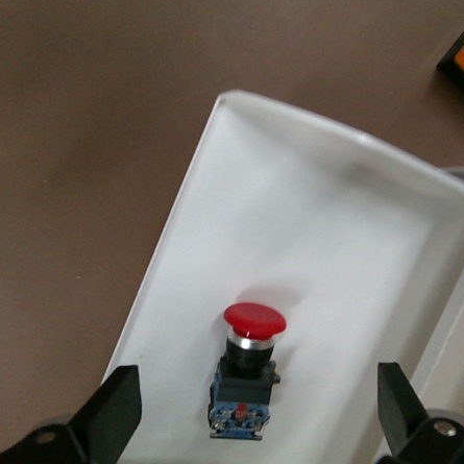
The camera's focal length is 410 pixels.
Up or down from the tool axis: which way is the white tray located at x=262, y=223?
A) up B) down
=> A
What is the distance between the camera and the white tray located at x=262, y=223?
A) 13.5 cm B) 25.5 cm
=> B
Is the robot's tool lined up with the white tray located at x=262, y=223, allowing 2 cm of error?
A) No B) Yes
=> A
